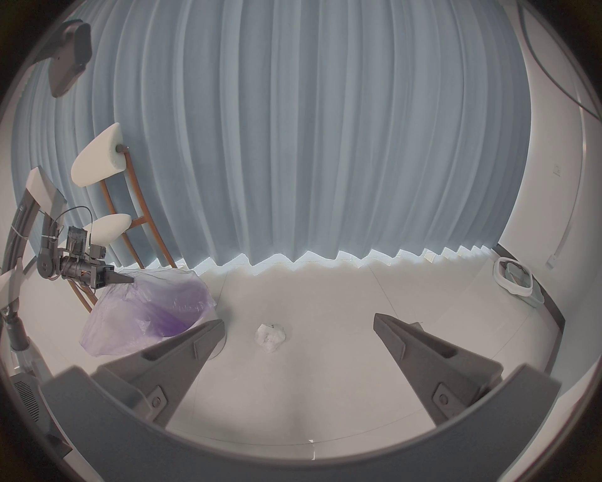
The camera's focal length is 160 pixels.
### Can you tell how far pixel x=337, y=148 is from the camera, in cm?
roughly 58.4cm

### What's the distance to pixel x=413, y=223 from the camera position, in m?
roughly 0.779m

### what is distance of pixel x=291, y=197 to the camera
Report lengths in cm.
roughly 66.9cm

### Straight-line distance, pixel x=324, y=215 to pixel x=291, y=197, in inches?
roughly 7.4in

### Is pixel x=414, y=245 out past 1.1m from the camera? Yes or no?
no

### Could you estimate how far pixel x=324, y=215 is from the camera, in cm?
roughly 76.1cm

